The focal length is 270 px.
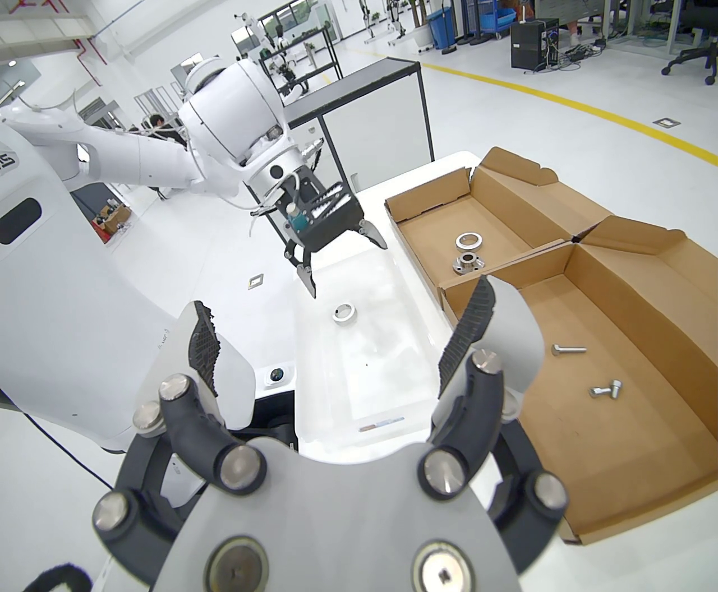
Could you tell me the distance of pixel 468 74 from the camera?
334.3cm

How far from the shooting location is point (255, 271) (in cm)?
215.9

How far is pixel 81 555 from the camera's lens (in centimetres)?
117.9

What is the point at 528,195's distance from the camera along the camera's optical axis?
530mm

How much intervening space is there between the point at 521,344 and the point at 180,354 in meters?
0.106

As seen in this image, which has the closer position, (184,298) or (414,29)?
(184,298)

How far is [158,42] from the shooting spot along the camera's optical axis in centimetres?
468.9

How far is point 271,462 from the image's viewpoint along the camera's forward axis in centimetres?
5.9

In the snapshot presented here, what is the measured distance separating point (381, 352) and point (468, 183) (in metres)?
0.475

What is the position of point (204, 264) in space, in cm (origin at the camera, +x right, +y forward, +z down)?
(-137.8, 259.6, -20.2)

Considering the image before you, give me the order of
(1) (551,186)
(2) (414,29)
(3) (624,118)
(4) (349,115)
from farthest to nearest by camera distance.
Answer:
(2) (414,29)
(3) (624,118)
(4) (349,115)
(1) (551,186)

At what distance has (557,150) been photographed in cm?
177.7

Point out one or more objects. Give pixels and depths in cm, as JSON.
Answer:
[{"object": "silver bolt", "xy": [569, 349], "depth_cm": 35.0}]

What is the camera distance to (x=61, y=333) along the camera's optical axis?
0.973ft

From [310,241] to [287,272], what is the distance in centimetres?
177.6

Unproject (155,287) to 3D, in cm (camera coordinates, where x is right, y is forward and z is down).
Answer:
(-193.3, 269.0, 2.1)

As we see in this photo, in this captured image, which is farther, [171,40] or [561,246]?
[171,40]

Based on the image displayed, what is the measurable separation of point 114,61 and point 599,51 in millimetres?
7798
